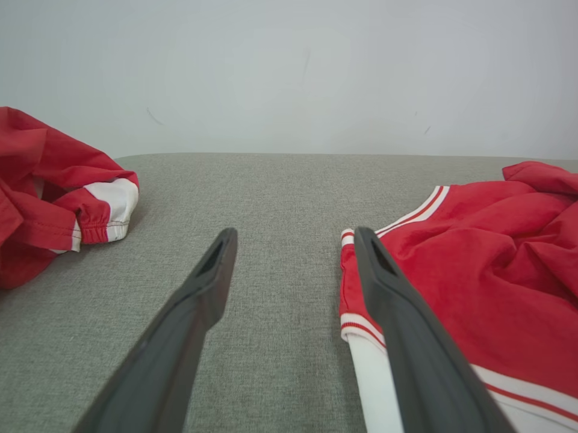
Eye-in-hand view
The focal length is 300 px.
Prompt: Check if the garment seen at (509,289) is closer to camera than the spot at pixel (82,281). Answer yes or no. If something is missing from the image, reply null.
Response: Yes.

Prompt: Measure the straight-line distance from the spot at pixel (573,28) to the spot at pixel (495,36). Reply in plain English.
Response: Looks like 15 cm.

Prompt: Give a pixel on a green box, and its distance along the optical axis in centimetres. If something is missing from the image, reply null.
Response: null

